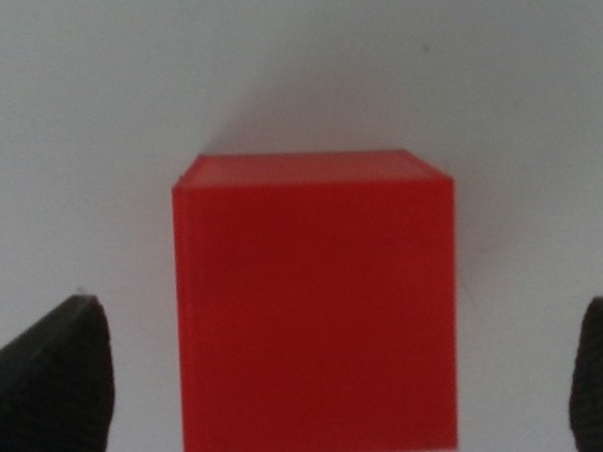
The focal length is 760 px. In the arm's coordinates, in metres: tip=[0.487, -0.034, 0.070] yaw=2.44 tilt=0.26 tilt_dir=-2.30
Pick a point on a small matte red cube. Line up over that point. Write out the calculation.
Small matte red cube: pixel (313, 232)
Where the gripper would land: (337, 319)
Gap right in the picture ~ -0.005 m
Gap up in the picture ~ 0.017 m
Picture right, in the arm's axes = (cos(yaw), sin(yaw)) = (cos(2.44), sin(2.44)) = (-0.764, 0.645)
Picture up, in the arm's axes = (-sin(yaw), cos(yaw)) = (-0.645, -0.764)
Move = gap right * picture right + gap up * picture up = -0.005 * (-0.764, 0.645) + 0.017 * (-0.645, -0.764) = (-0.007, -0.016) m
Goal = tip + move = (0.487, -0.034) + (-0.007, -0.016) = (0.480, -0.050) m
Distance to move = sqrt((-0.007)**2 + (-0.016)**2) = 0.017 m
Lined up already (within 0.02 m)? 0.017 < 0.02, so yes
